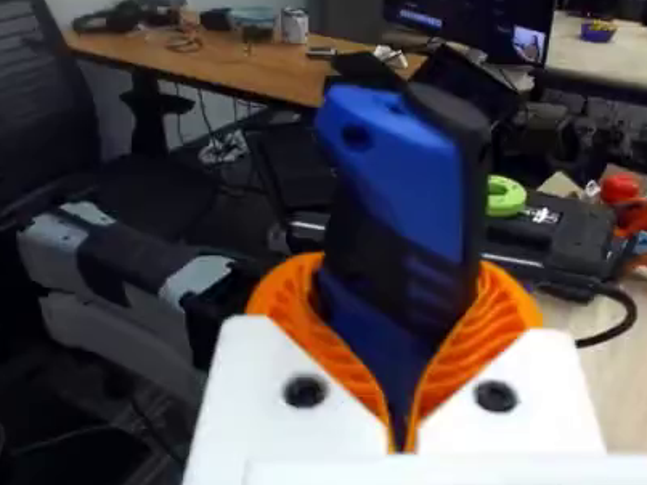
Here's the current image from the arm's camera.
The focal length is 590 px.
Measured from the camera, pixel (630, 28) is 249 centimetres away.
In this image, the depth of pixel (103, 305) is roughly 48 centimetres.
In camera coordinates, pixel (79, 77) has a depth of 168 centimetres.
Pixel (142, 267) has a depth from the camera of 44 centimetres.
